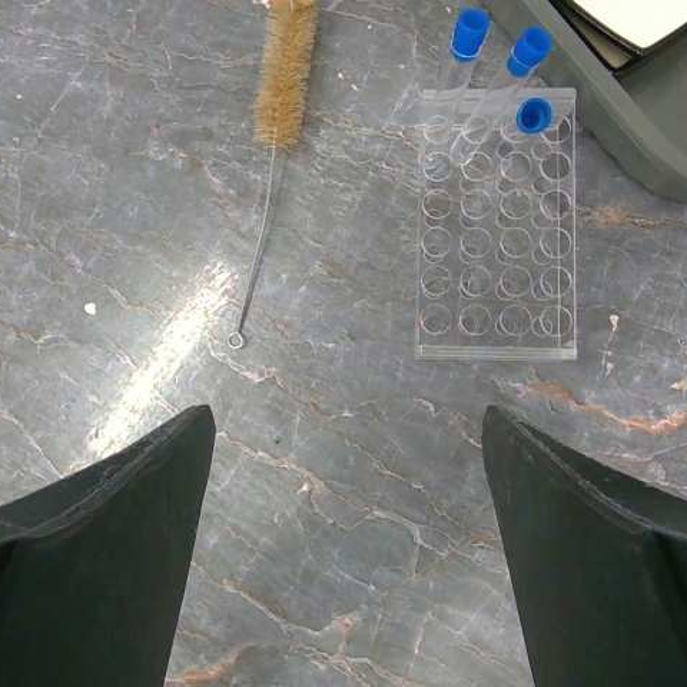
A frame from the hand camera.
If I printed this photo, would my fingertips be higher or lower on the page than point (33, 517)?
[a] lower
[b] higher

[b]

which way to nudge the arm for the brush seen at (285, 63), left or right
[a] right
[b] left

[b]

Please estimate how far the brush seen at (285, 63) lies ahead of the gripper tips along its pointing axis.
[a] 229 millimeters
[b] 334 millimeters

[a]

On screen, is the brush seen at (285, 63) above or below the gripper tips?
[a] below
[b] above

[b]

